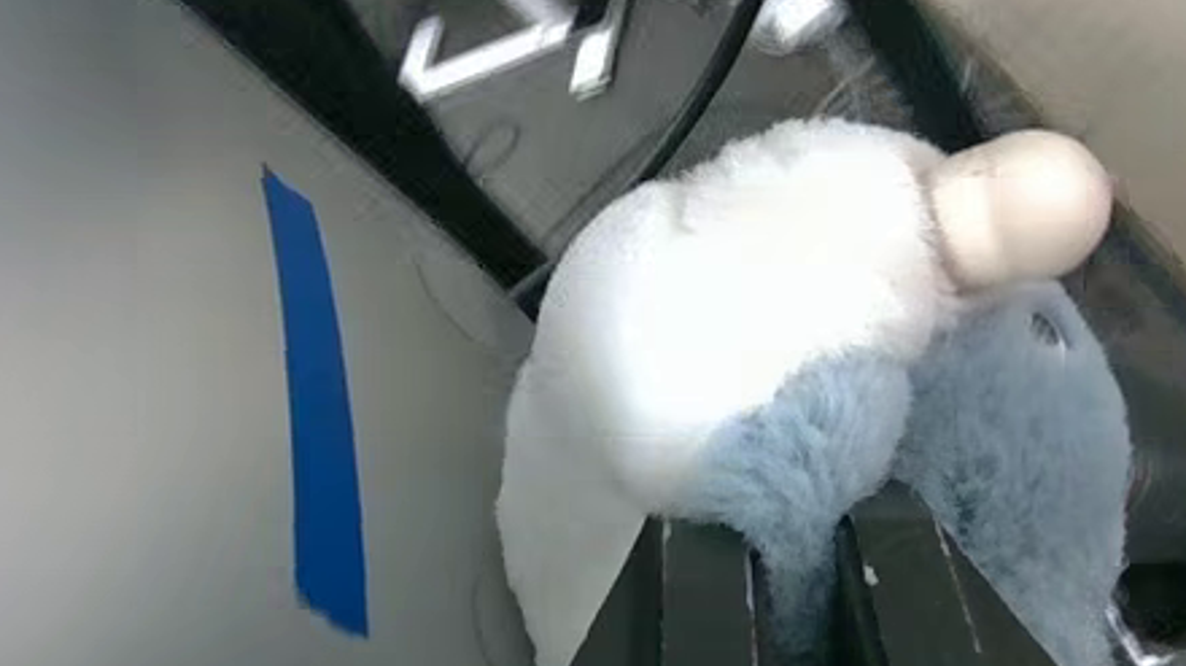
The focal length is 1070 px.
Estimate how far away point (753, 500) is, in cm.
8.2
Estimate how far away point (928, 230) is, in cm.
10.1
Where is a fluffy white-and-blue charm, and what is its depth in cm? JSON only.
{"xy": [739, 327], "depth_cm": 9.0}
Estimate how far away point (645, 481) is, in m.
0.088
